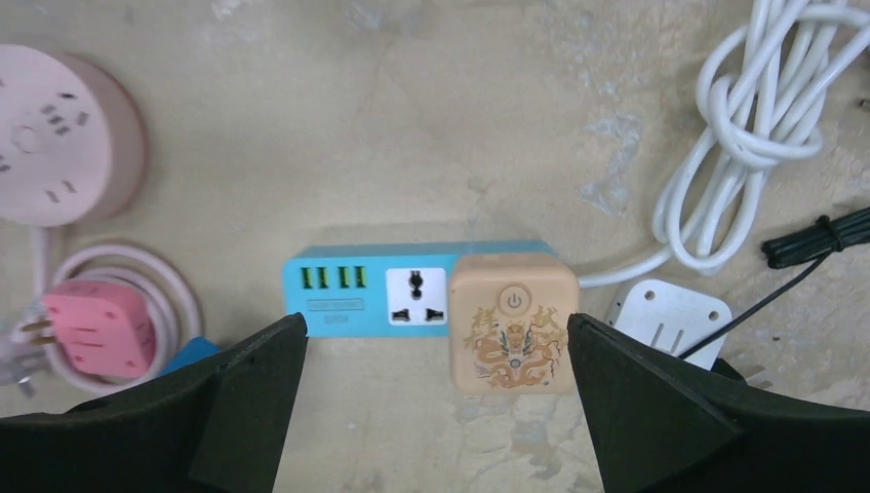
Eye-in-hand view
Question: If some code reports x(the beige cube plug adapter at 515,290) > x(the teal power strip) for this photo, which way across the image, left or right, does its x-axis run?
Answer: right

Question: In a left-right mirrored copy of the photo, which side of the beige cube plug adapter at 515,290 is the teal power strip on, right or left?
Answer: right

